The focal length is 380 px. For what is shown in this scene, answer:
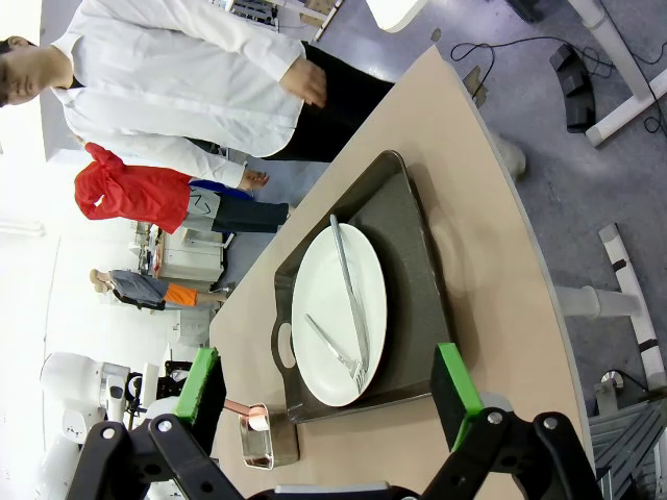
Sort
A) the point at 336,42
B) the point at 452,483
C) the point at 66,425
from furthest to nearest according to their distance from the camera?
the point at 336,42 > the point at 66,425 > the point at 452,483

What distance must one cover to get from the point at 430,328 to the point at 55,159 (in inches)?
213.23

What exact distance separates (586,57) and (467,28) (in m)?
0.665

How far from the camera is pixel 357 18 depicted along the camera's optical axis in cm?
232.6

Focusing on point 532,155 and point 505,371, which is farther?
point 532,155

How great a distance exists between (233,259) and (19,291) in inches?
137.75

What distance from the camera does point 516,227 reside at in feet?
1.033

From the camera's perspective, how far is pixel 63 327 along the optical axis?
176.36 inches

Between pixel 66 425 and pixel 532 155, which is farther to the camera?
pixel 532 155

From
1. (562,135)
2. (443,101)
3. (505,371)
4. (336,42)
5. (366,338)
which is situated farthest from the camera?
(336,42)

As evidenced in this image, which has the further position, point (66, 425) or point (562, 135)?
point (562, 135)

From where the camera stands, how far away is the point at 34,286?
437.4cm

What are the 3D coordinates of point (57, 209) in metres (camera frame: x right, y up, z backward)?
(-4.150, 0.706, -4.580)

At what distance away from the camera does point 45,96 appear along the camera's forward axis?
3.183 meters

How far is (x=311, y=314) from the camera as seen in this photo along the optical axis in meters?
0.603

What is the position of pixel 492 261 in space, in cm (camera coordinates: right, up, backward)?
(14.8, -0.5, -33.6)

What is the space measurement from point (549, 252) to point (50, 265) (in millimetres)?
6132

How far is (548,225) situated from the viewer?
1087 mm

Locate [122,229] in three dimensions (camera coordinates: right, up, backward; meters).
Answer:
(-3.412, 0.439, -5.428)

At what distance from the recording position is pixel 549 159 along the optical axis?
3.585 feet

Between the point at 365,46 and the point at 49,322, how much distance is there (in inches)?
213.04

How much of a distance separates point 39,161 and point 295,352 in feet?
17.090

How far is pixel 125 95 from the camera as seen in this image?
0.724 m
